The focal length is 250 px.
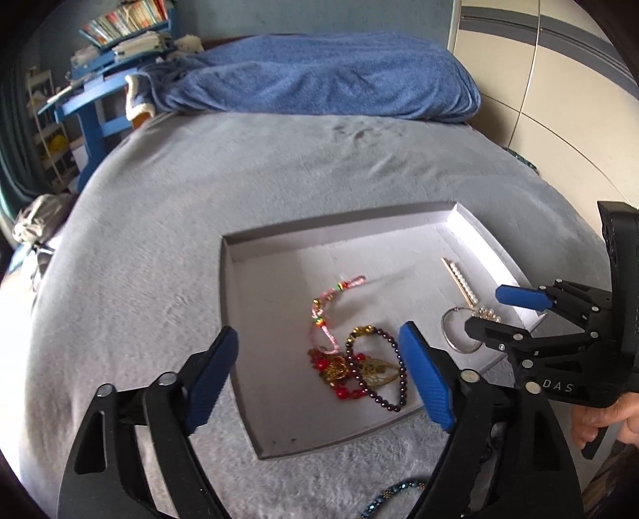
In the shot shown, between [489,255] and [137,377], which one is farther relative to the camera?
[489,255]

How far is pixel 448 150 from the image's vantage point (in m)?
0.54

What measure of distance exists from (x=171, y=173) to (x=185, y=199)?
0.12 m

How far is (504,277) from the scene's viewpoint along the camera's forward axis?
9.01 inches

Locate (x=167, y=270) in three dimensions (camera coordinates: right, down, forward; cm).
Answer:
(-16.3, 0.6, 22.9)

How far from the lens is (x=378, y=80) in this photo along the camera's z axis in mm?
710

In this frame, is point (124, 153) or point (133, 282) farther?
point (124, 153)

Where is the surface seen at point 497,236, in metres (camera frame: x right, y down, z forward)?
(0.274, -0.043, 0.305)

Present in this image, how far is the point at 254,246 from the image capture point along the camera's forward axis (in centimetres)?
23.3

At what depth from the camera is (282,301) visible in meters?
0.21

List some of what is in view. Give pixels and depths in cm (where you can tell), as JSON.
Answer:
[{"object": "dark maroon bead bracelet", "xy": [393, 383]}, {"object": "blue blanket", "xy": [320, 76], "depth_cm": 66.4}, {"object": "pink cord bracelet", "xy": [319, 321]}, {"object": "pearl bar clip", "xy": [459, 282], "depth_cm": 23.6}, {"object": "white shallow tray", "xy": [256, 359], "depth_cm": 17.5}, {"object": "wardrobe", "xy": [559, 80]}]

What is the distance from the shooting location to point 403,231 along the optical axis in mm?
283

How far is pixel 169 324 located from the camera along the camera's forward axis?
0.19m

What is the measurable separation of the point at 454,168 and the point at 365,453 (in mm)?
551

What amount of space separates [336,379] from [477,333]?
0.11 m

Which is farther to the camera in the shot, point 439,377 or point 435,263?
point 435,263

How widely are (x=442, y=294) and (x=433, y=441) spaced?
143mm

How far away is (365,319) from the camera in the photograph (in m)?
0.20
